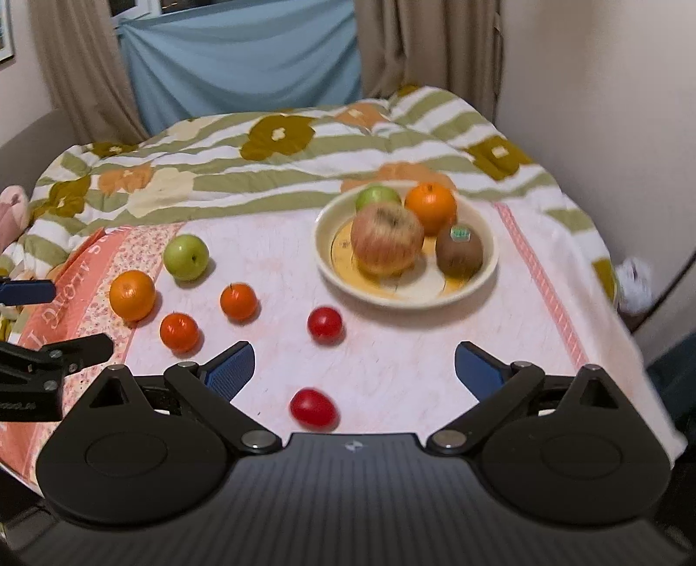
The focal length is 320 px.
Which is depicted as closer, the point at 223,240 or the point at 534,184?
the point at 223,240

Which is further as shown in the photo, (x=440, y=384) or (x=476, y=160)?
(x=476, y=160)

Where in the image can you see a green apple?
(377, 196)

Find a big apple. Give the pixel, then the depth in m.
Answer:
(386, 238), 0.291 m

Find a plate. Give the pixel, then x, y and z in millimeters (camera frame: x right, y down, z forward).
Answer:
[324, 257], at (-29, -11, 340)

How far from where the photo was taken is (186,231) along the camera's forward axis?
427 millimetres

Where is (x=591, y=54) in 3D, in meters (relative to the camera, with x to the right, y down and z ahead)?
(0.735, -0.656, 0.620)

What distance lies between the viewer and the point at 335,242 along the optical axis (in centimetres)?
37.6

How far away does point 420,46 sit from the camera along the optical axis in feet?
3.46

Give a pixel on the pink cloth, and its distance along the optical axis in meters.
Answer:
(392, 375), 0.265 meters

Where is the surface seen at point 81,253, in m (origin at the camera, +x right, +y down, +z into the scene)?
(-0.431, -0.023, 0.382)

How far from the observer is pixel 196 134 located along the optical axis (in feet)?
3.66

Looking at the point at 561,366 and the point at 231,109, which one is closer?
the point at 561,366

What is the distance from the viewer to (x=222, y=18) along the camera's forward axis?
1.08 m

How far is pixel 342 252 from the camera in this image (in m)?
0.37

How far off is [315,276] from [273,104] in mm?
1395

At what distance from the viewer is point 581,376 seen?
2.79 inches

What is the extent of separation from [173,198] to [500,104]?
1.42 meters

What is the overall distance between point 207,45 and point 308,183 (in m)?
1.07

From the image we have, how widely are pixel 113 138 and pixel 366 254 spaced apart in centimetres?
168.3

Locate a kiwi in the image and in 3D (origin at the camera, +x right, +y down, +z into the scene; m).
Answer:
[459,251], at (0.106, -0.016, 0.309)

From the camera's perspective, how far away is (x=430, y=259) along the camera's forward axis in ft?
1.15
